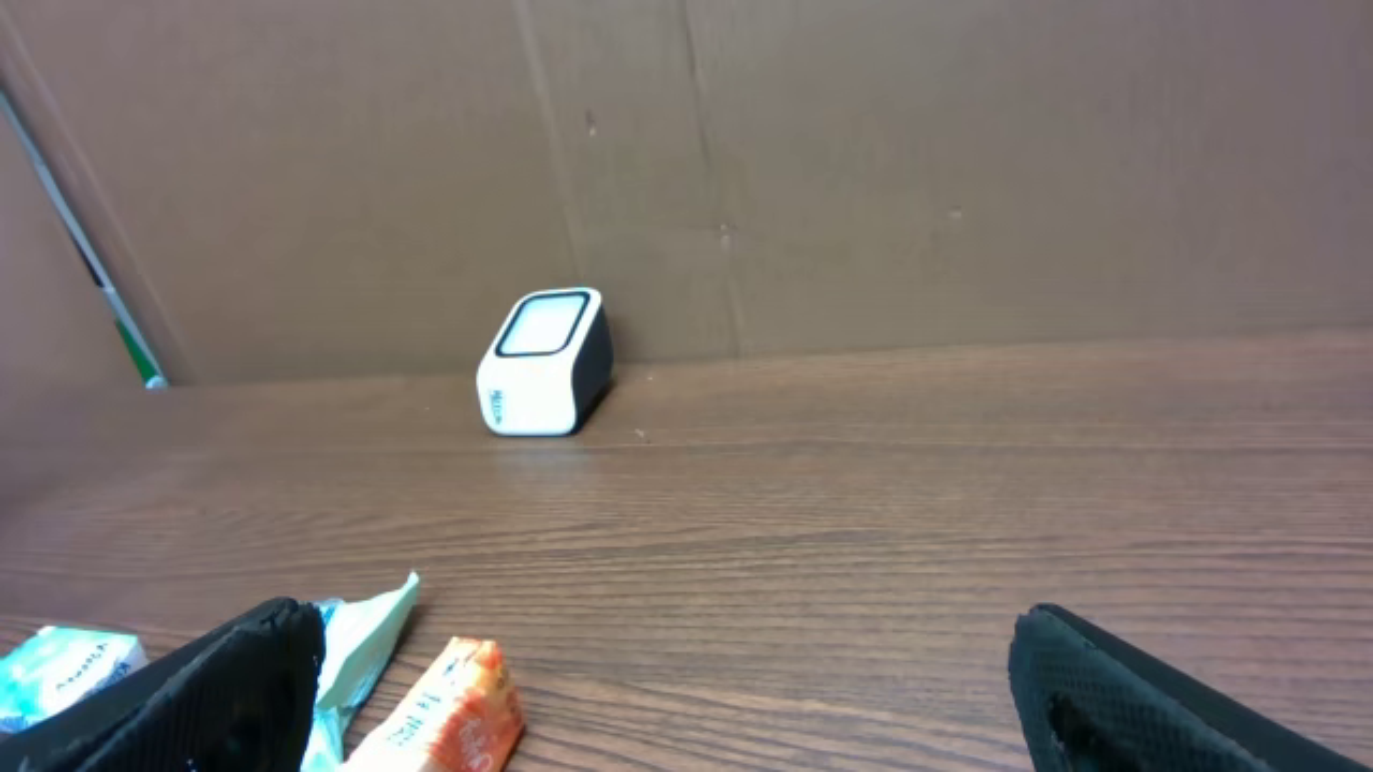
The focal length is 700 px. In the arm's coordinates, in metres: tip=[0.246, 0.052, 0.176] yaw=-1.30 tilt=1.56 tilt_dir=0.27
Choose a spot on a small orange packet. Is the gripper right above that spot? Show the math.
Small orange packet: pixel (451, 730)
Where the gripper would land: below the picture
Error right in the picture ≈ -0.114 m
Error up in the picture ≈ 0.113 m
Picture right, in the arm's axes = (cos(yaw), sin(yaw)) = (cos(-1.30), sin(-1.30)) = (0.267, -0.964)
Picture up, in the arm's axes = (-sin(yaw), cos(yaw)) = (0.964, 0.267)
Move = error right * picture right + error up * picture up = -0.114 * (0.267, -0.964) + 0.113 * (0.964, 0.267) = (0.078, 0.140) m
New position = tip + move = (0.246, 0.052) + (0.078, 0.140) = (0.324, 0.192) m
Length of the move = sqrt(0.078^2 + 0.140^2) = 0.160 m
Lined up (within 0.02 m)? 0.160 >= 0.02, so no
